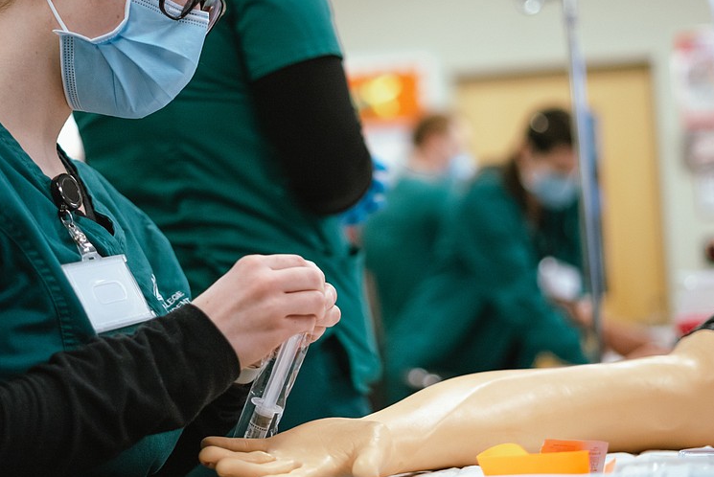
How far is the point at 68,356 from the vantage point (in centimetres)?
79

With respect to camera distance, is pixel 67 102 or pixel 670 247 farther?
pixel 670 247

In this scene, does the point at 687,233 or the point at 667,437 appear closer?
the point at 667,437

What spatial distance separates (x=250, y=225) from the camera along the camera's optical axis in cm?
135

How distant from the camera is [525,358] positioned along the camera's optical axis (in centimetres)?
316

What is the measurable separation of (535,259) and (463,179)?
1.23 metres

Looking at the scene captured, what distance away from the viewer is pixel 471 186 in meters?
3.28

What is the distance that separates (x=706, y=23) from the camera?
530cm

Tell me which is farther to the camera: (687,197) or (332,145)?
(687,197)

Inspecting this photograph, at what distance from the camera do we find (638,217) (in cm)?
549

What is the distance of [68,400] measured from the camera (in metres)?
0.76

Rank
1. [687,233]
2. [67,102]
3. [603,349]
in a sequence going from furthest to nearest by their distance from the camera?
[687,233]
[603,349]
[67,102]

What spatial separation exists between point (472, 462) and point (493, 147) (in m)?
4.74

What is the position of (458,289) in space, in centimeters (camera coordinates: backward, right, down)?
(-327, 31, 16)

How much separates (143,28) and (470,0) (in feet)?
15.5

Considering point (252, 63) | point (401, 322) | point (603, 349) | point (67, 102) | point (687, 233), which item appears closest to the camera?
point (67, 102)

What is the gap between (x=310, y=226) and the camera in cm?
139

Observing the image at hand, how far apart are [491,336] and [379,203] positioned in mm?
1730

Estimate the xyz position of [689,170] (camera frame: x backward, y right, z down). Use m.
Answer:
(-5.34, 1.68, -0.35)

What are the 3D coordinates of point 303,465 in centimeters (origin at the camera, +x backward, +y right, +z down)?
(-85, -4, 18)

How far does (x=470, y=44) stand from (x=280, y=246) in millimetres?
4333

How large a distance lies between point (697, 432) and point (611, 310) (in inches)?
180

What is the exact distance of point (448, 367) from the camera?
3299 mm
